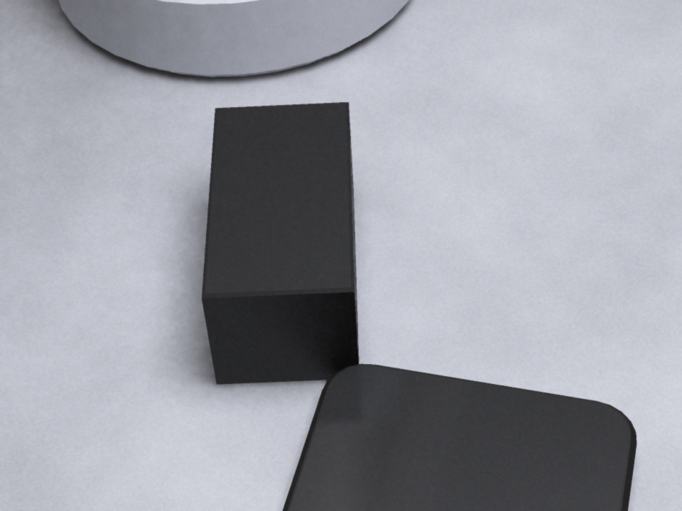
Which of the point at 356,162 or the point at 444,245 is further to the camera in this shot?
the point at 356,162

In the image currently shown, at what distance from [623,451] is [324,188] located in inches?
3.89

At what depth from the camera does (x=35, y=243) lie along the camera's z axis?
0.404 meters

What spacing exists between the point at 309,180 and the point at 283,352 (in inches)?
1.78

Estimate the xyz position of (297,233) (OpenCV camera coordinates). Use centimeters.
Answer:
(-1.1, -0.5, 35.3)

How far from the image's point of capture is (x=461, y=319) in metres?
0.377

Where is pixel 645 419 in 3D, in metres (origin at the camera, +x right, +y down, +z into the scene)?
(0.075, 0.040, 0.352)

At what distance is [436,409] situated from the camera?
34.6 centimetres

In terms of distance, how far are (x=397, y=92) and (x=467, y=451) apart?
144 mm

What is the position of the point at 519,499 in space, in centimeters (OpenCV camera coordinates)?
(4.1, 5.6, 32.7)

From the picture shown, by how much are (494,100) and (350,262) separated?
114 millimetres

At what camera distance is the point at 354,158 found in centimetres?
42.3

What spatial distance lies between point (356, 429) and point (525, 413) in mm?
41

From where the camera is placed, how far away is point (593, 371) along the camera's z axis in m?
0.363

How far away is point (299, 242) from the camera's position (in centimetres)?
35.1

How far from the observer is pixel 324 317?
1.137 ft

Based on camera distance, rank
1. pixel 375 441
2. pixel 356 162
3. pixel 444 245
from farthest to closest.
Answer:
pixel 356 162 → pixel 444 245 → pixel 375 441

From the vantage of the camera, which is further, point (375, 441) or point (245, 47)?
point (245, 47)

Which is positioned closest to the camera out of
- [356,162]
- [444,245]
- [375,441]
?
[375,441]

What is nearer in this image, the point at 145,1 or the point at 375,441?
the point at 375,441

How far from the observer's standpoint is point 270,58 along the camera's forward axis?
1.455 feet

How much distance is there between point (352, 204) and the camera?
361 mm
